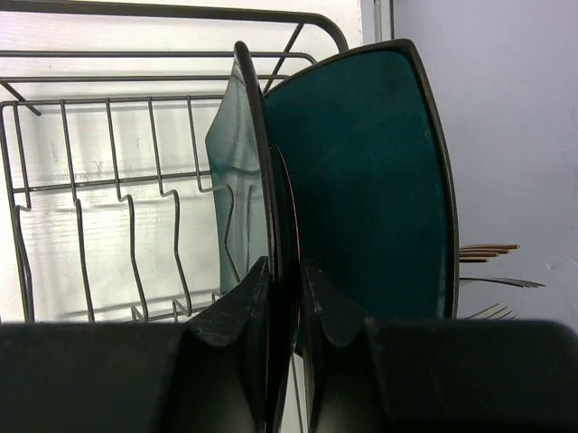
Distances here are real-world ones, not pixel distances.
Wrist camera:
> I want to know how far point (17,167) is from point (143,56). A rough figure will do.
0.13m.
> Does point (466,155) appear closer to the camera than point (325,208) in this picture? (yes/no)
No.
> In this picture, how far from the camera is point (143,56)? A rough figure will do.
0.27m.
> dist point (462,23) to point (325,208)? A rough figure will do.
0.27m.
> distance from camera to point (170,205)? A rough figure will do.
0.30m.
